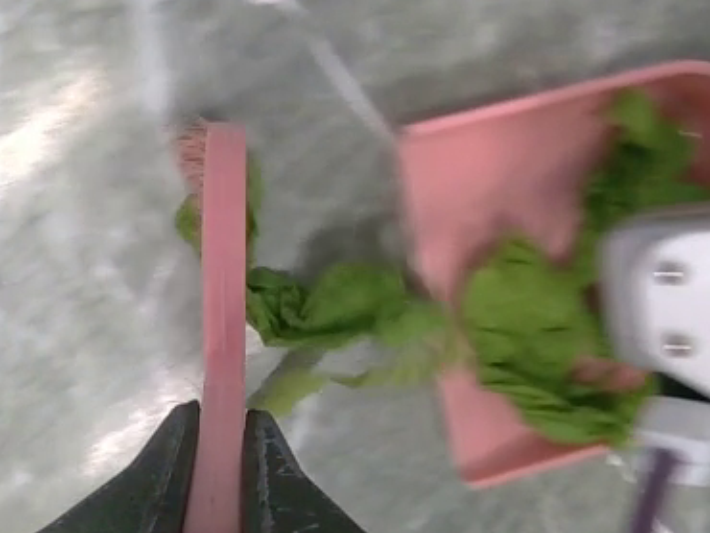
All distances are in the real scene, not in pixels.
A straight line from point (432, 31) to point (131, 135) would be 11.0 centimetres long.
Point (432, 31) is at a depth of 27.3 centimetres.
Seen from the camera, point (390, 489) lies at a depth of 31.8 centimetres.
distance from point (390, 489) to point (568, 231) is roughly 12.8 centimetres
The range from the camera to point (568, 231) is 30.4 centimetres.
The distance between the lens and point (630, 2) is 28.8 centimetres.
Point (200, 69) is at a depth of 25.6 centimetres.
